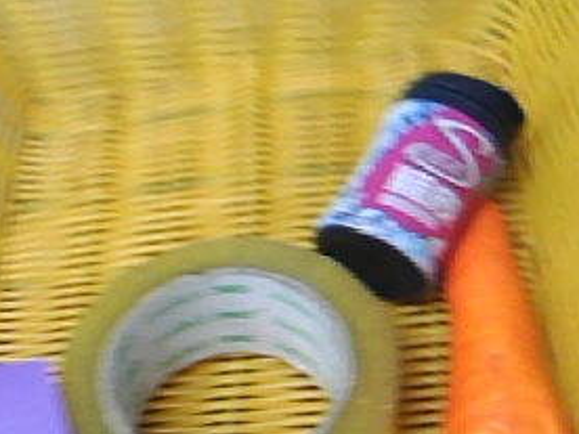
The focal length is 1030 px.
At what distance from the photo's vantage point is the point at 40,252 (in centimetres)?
44.0

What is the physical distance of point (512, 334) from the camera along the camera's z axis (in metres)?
0.354

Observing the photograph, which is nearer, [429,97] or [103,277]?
[429,97]

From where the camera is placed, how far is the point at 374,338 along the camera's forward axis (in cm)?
34.1

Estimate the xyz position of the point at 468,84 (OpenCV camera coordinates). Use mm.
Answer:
(65, -48, 404)

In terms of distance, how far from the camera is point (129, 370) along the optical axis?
0.351 metres

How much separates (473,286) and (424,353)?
33mm

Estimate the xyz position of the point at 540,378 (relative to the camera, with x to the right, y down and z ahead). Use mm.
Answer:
(79, 52, 341)

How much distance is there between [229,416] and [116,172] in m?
0.142

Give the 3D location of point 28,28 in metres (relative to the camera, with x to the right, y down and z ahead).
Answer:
(-0.121, -0.088, 0.478)

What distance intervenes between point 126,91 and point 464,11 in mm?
158

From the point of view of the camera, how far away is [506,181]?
43.5 centimetres

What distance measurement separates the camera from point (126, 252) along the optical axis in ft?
1.440

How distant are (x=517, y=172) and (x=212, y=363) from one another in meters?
0.143

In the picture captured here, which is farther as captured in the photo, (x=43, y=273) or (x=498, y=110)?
(x=43, y=273)

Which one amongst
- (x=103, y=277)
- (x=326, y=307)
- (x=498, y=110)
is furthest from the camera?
(x=103, y=277)

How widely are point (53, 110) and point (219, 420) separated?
0.198 m

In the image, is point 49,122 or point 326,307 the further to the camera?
point 49,122

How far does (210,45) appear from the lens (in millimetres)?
493

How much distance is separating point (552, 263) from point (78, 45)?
23.9 cm

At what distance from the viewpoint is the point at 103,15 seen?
47.9cm

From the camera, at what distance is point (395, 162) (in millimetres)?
389

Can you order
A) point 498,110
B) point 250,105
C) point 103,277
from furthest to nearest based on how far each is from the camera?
point 250,105, point 103,277, point 498,110
